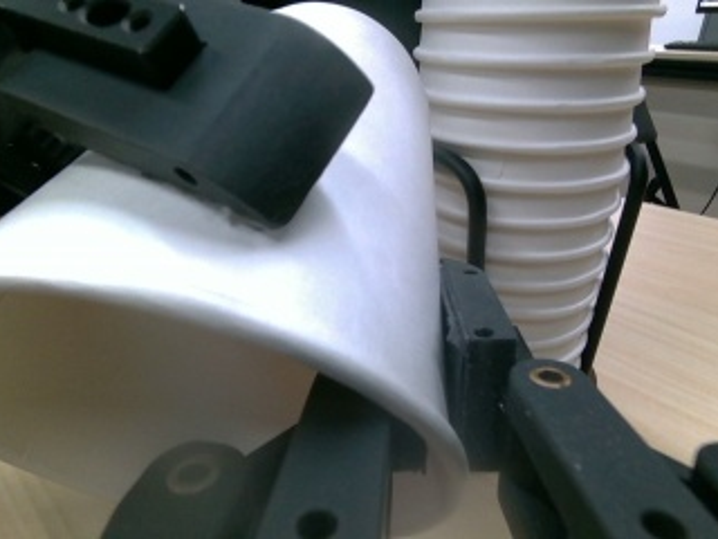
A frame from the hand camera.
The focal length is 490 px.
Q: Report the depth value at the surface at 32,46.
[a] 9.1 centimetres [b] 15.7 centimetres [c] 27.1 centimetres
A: a
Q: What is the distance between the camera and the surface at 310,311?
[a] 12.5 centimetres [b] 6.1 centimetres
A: b
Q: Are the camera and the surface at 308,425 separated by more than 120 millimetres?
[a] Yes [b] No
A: b
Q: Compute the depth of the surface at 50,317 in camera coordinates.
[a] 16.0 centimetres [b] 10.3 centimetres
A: b
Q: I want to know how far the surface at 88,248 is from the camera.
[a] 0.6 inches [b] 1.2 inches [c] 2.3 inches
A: c
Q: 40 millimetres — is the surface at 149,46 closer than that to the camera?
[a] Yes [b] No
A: b
